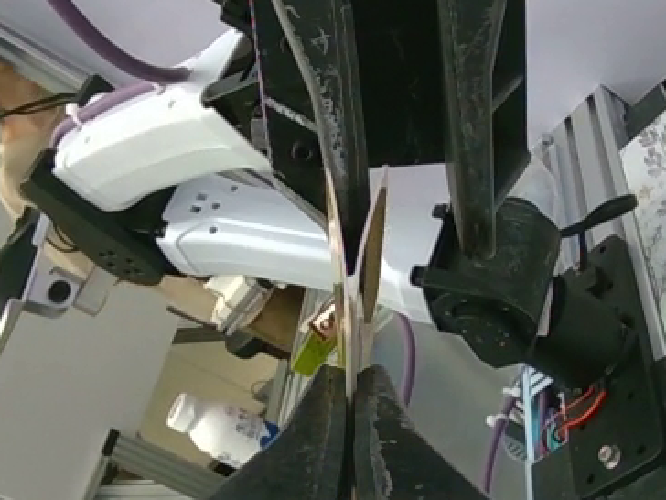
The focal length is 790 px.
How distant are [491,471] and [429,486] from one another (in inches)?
20.46

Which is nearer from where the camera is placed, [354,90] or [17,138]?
[354,90]

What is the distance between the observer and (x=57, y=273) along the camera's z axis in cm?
87.5

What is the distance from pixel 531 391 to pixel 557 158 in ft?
0.82

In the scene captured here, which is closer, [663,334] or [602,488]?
[602,488]

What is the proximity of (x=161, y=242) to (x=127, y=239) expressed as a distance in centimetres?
2.4

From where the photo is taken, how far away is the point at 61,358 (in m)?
2.19

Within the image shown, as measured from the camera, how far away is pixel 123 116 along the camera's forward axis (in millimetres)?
453

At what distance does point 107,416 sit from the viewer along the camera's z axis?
2.16 m

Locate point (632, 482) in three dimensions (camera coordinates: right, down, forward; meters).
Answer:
(0.176, 0.137, 0.454)

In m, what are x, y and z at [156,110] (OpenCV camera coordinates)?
(-0.094, -0.074, 0.429)

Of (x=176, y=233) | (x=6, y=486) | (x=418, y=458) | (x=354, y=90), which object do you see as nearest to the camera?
(x=418, y=458)

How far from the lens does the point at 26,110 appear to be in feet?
2.61

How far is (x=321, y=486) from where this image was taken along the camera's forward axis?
8.6 centimetres

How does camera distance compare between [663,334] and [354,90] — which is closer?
[354,90]

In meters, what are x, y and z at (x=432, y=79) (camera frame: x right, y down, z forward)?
(0.027, -0.046, 0.215)

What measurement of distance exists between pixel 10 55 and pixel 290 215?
1.428 ft

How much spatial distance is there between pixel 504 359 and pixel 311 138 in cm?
31.8

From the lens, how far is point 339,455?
9.6 cm

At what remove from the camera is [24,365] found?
2133mm

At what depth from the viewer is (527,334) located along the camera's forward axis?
0.47m

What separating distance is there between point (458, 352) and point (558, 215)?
15.2 cm

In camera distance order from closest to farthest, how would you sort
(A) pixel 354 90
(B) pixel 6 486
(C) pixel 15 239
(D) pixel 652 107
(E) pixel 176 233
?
(A) pixel 354 90, (E) pixel 176 233, (D) pixel 652 107, (C) pixel 15 239, (B) pixel 6 486
